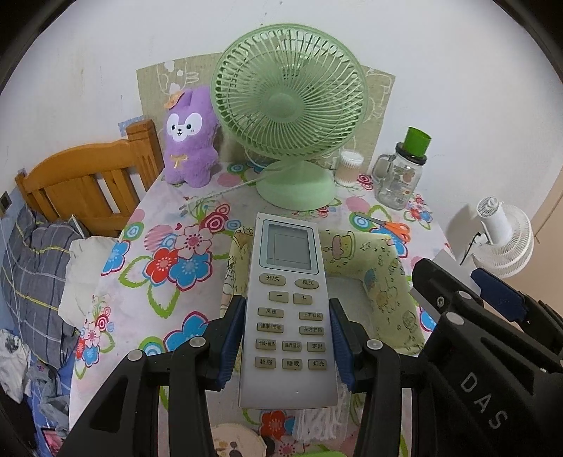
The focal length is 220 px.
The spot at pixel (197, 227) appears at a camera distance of 37.0 centimetres.
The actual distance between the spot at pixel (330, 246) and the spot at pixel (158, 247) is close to 28.8 centimetres.
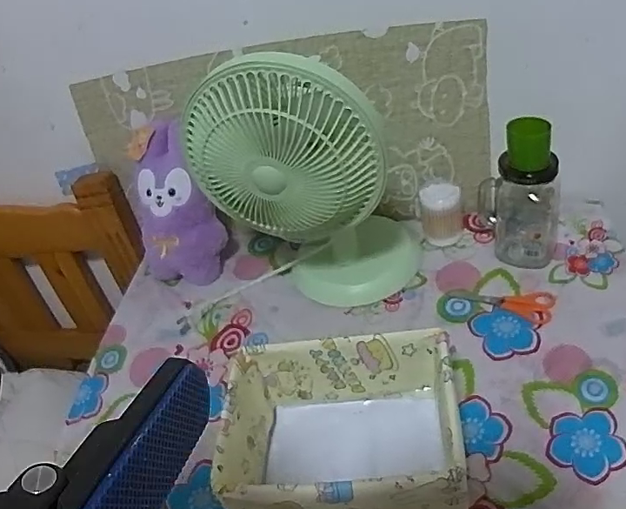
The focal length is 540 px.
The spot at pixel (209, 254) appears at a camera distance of 73.9 centimetres.
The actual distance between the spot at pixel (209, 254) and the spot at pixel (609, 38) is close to 61.5 centimetres.
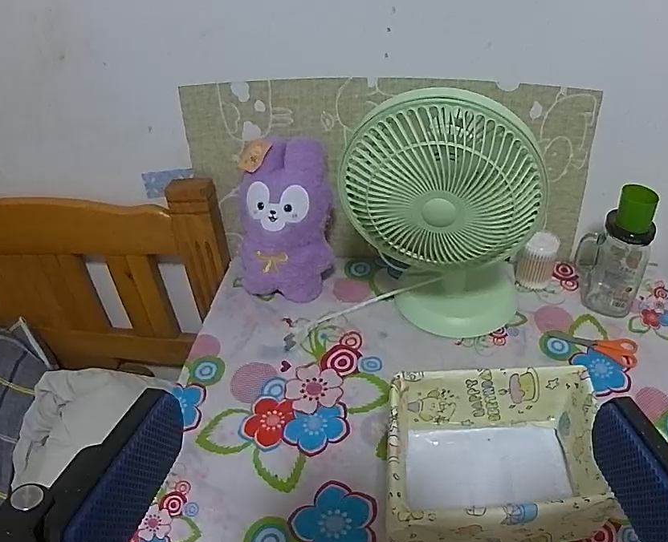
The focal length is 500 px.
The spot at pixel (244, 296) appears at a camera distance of 72.5 centimetres.
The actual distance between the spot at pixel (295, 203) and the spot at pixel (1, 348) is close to 73.1 centimetres.
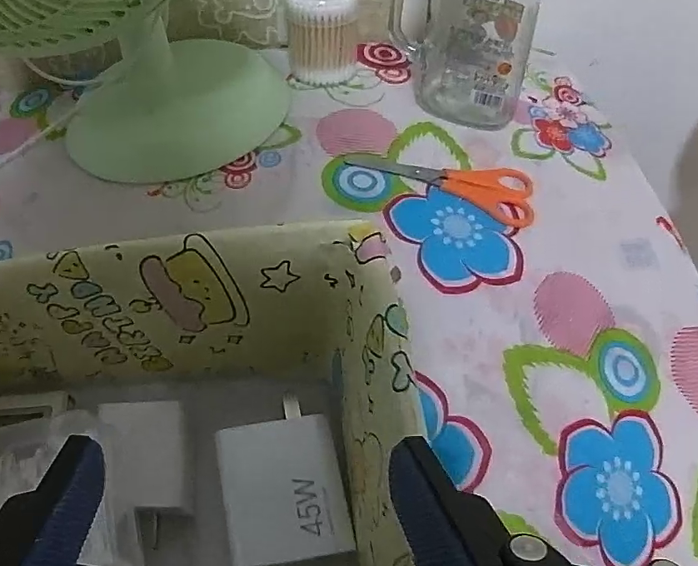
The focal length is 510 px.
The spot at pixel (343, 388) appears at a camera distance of 18.9 centimetres.
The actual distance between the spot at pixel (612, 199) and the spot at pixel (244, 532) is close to 31.7 centimetres.
